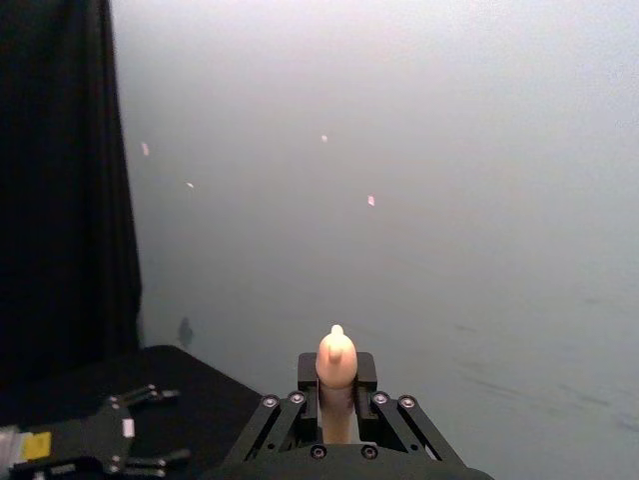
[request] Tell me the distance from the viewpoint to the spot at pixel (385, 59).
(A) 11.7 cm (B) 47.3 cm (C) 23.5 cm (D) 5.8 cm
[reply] (B) 47.3 cm
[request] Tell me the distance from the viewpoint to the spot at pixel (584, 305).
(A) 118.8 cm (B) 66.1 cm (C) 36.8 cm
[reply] (C) 36.8 cm
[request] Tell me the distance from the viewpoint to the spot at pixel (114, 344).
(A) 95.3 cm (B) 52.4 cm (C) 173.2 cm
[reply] (A) 95.3 cm
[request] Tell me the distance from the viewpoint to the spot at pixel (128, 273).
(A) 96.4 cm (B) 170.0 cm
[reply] (A) 96.4 cm
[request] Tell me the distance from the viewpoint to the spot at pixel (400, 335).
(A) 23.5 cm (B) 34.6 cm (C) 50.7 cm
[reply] (C) 50.7 cm
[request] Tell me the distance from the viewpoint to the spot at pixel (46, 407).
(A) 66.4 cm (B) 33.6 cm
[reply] (A) 66.4 cm
